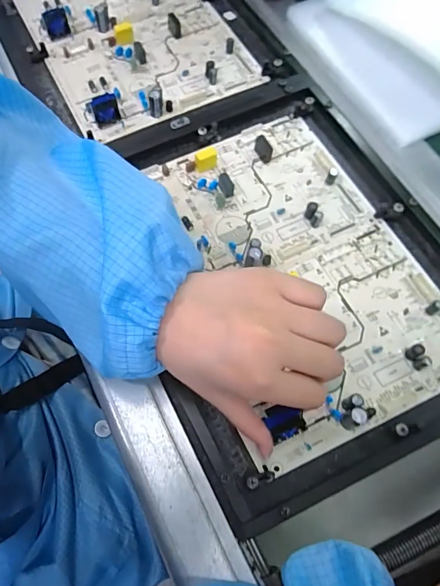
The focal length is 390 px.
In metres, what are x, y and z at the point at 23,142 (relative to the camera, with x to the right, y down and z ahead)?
(-0.146, -0.106, 0.290)

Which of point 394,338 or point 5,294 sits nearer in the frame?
point 394,338

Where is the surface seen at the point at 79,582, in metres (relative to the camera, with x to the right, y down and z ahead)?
(-0.140, 0.289, 0.338)

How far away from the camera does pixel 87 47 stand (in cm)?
45.8

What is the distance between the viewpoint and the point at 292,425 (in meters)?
0.25

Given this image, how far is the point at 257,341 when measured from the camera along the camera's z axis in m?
0.21

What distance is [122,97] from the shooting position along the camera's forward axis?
0.43 meters

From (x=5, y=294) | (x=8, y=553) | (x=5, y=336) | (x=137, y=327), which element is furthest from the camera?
(x=5, y=294)

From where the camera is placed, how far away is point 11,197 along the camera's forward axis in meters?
0.24

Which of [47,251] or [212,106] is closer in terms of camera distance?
[47,251]

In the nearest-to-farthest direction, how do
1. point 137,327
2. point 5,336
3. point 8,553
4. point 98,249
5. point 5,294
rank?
point 137,327
point 98,249
point 8,553
point 5,336
point 5,294

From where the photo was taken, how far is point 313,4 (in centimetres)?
46.5

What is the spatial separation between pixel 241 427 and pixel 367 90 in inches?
13.89

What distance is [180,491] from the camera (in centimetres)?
24.7

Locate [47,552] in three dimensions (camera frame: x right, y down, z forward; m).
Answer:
(-0.171, 0.259, 0.338)

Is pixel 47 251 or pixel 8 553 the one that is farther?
pixel 8 553

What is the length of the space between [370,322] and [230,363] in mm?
165

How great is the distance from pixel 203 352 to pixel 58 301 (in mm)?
102

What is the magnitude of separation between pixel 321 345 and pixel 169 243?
0.10 m

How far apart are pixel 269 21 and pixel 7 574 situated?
24.51 inches

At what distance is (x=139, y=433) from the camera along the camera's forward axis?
0.26m

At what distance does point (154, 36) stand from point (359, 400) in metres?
0.44

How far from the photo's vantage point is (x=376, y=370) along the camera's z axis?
1.013 ft
